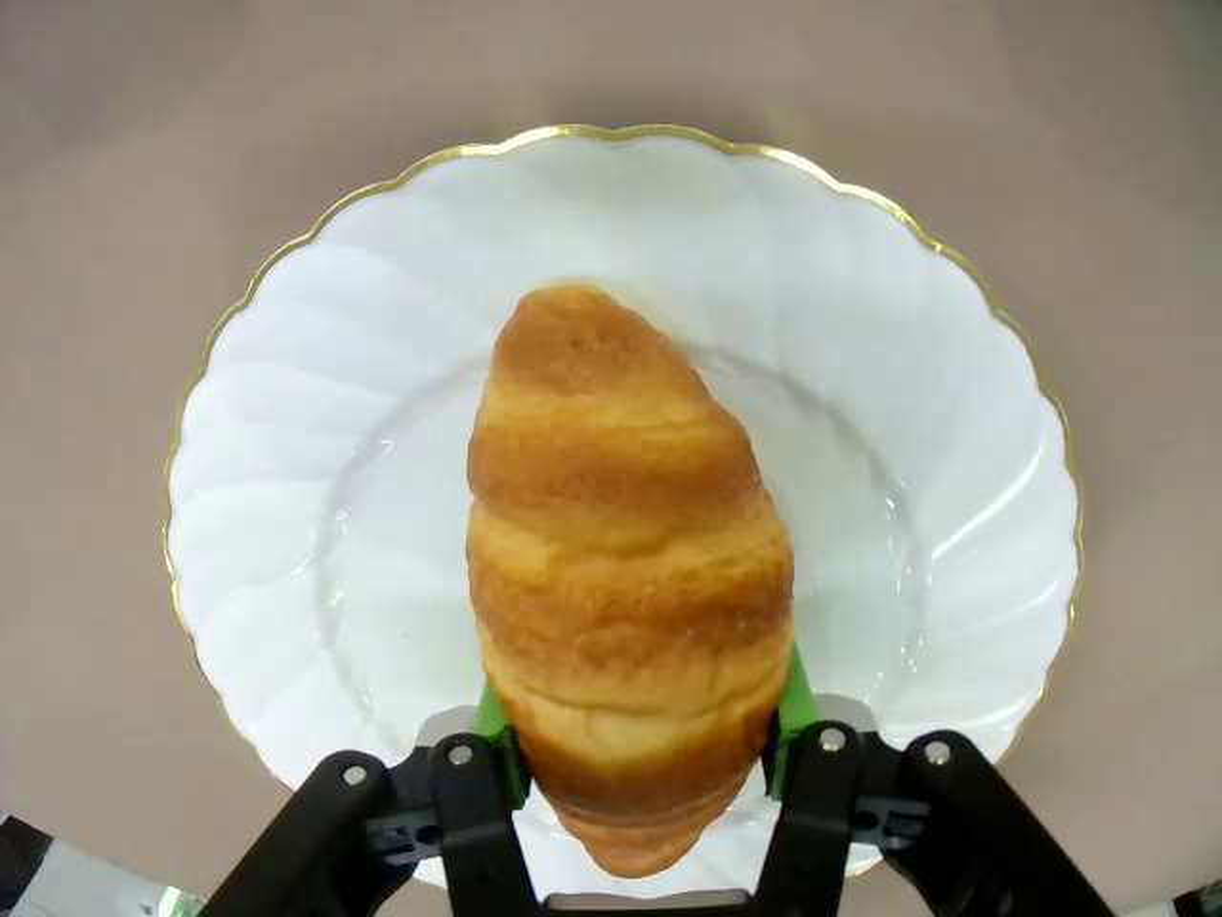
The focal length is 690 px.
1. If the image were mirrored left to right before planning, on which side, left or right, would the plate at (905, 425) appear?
left
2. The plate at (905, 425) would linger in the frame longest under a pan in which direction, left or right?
right
